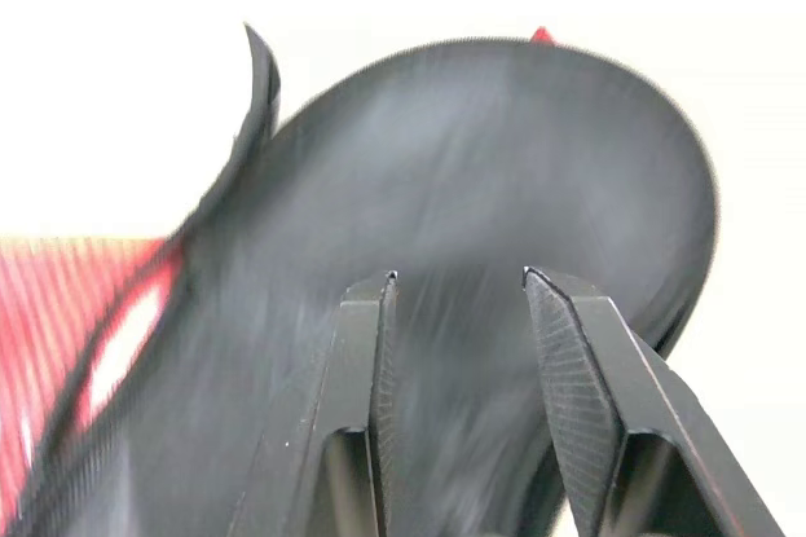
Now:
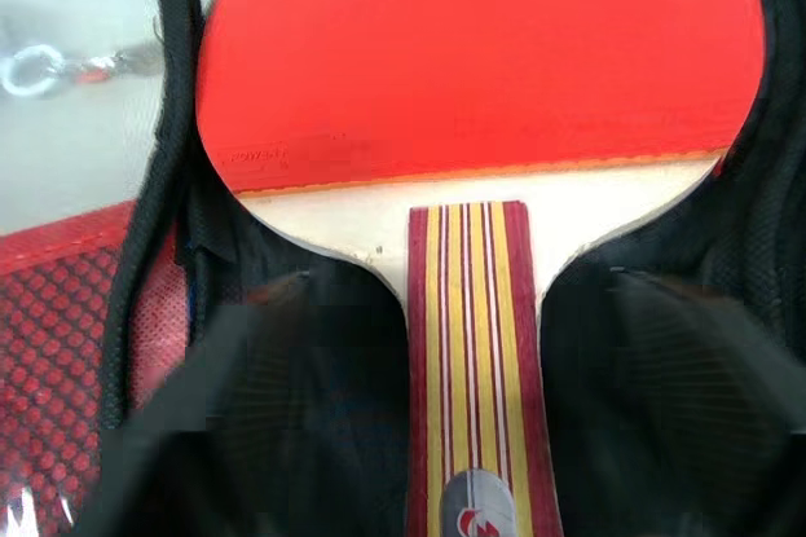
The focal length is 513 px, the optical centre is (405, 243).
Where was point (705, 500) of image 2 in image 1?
on the gripper
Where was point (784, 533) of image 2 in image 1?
on the gripper
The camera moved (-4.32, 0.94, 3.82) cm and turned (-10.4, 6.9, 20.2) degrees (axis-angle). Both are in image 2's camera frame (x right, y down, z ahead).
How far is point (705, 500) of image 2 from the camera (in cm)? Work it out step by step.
Match in image 1: it moves with the camera, so can't triangulate
Estimated depth ≈ 7.5 cm
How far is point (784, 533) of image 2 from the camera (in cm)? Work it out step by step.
Match in image 1: it moves with the camera, so can't triangulate
Estimated depth ≈ 6.3 cm
